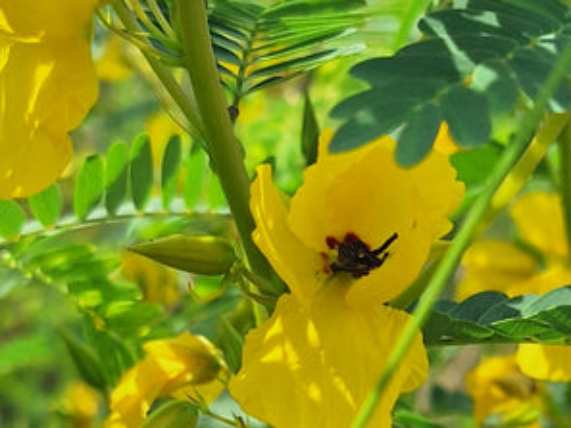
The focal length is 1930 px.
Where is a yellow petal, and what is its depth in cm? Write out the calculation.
Position in the image: (325, 369)
Endpoints: (229, 384), (425, 354)
Size in the image = √((425 − 229)² + (384 − 354)²) = 198 px
Physical size ≈ 2.2 cm
Depth = focal length × physical size ÷ size in the image = 1930 × 2.2 ÷ 198 = 21.4 cm
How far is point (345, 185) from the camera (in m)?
0.225
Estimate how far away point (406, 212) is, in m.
0.225
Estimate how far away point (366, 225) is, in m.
0.226
